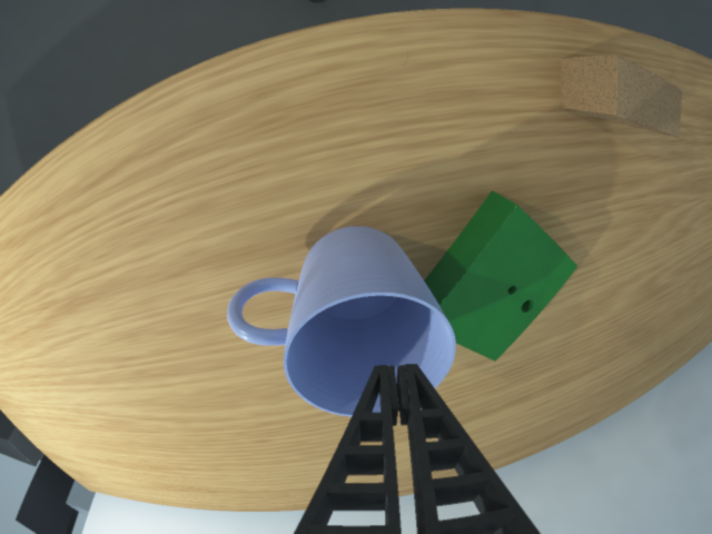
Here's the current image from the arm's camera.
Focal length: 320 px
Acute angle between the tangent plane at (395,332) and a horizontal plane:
87 deg
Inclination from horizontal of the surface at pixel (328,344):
87 deg
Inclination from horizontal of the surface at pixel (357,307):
0 deg
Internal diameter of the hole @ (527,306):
1.3cm
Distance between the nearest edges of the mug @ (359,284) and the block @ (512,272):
0.7cm
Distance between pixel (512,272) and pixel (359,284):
13.9cm
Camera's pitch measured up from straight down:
28 deg
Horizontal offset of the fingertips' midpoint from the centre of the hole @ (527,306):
15.5cm
